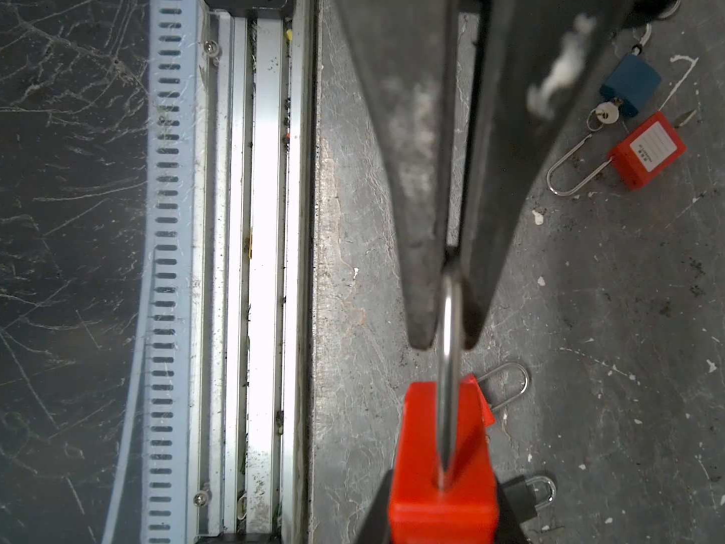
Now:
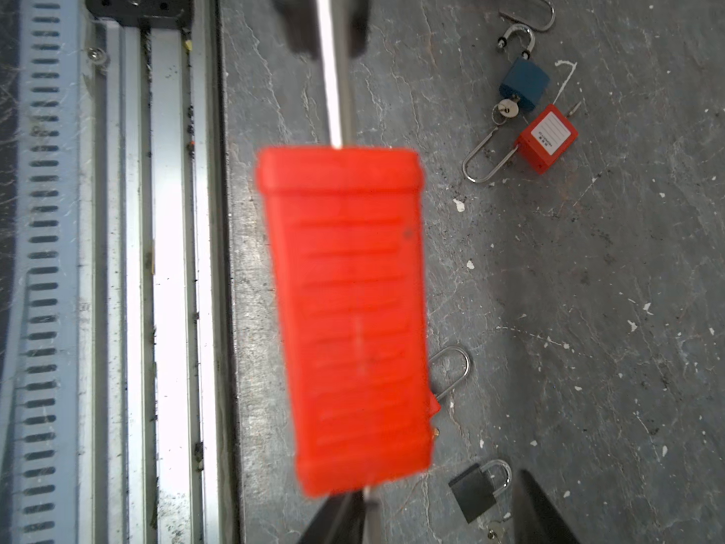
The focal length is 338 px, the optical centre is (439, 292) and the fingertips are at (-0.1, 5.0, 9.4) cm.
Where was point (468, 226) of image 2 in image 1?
[544, 241]
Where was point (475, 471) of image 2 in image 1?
[520, 483]
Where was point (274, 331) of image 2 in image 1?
[348, 323]
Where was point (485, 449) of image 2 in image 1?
[532, 463]
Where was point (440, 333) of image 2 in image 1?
[502, 346]
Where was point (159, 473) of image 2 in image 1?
[248, 430]
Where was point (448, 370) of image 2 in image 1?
[506, 383]
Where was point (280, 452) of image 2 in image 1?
[346, 432]
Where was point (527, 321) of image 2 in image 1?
[593, 345]
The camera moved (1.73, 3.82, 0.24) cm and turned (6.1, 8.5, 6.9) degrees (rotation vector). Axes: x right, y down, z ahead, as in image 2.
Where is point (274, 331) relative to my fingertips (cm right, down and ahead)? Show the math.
In image 1: (348, 323)
Lens distortion: small
Corrected for the turn = (348, 323) rotated by (-6.1, -8.5, -6.9) degrees = (296, 377)
Disparity in y = 377 − 331 = 46 px
Pixels from centre = 377 − 292 = 85 px
Depth = (focal length × move down − pixels from centre × move ahead) / disparity = (338 × 3.82 − 85 × 0.24) / 46 = (1291.16 − 20.4) / 46 = 1270.76 / 46 = 27.6 cm
Right of the camera ≈ -13.5 cm
Down from the camera ≈ 2.9 cm
From the fingertips = (right, down, depth) − fingertips = (-13.5, 2.9, 27.6) − (-0.1, 5.0, 9.4) = (-13.4, -2.1, 18.2) cm
Would the fingertips close on that exact spot? no
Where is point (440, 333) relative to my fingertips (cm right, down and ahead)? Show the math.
In image 1: (502, 346)
Lens distortion: small
Corrected for the turn = (502, 346) rotated by (-6.1, -8.5, -6.9) degrees = (460, 377)
Disparity in y = 377 − 333 = 44 px
Pixels from centre = 377 − 292 = 85 px
Depth = (focal length × move down − pixels from centre × move ahead) / disparity = (338 × 3.82 − 85 × 0.24) / 44 = (1291.16 − 20.4) / 44 = 1270.76 / 44 = 28.9 cm
Right of the camera ≈ 0.0 cm
Down from the camera ≈ 3.3 cm
From the fingertips = (right, down, depth) − fingertips = (0.0, 3.3, 28.9) − (-0.1, 5.0, 9.4) = (0.1, -1.7, 19.5) cm
Would the fingertips close on that exact spot? no
